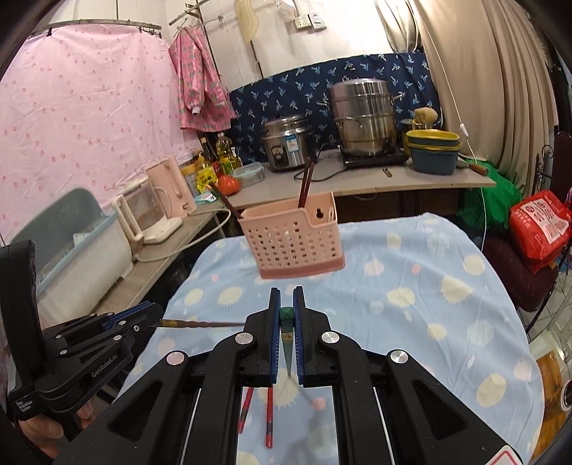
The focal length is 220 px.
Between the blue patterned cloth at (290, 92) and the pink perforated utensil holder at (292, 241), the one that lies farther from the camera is the blue patterned cloth.
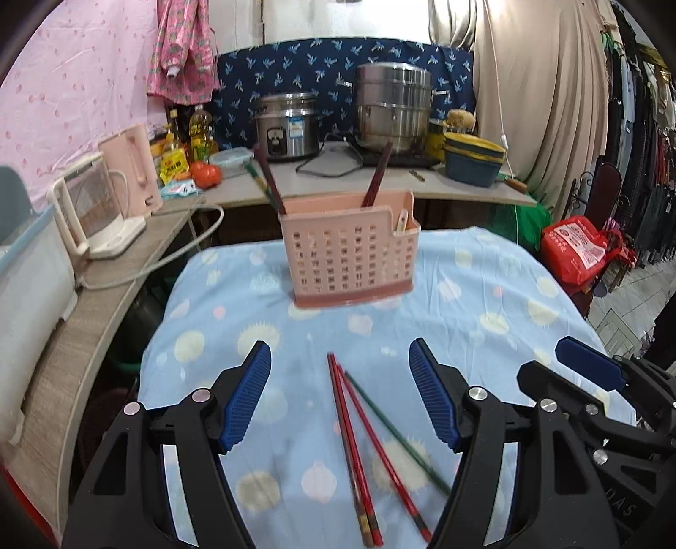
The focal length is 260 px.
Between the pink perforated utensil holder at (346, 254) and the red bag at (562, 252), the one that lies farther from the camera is the red bag.
